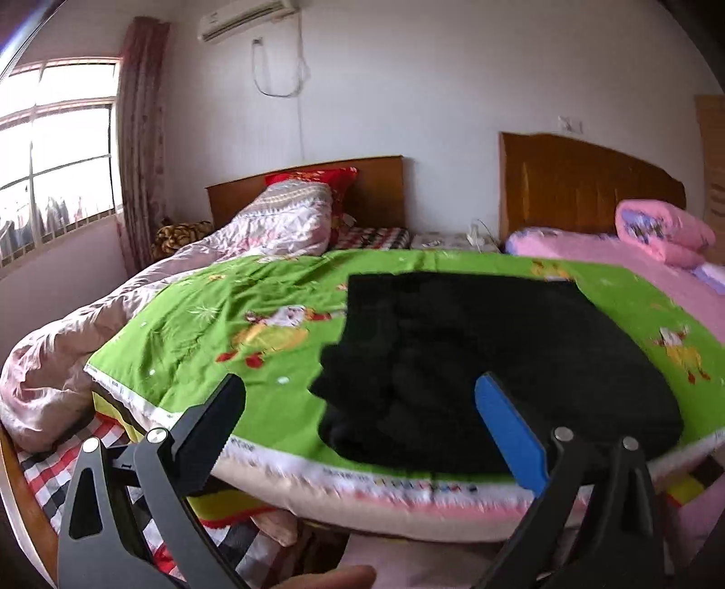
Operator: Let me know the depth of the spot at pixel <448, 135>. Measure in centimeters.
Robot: Approximately 145.1 cm
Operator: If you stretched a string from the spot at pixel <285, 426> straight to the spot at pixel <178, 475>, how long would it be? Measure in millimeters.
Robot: Approximately 166 mm
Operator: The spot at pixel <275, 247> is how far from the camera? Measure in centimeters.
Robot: Approximately 115.0 cm
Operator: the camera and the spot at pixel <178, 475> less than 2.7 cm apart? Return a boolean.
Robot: False
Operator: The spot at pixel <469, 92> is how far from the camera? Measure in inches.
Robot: Approximately 50.6 in
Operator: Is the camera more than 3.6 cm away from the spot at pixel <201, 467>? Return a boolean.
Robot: True
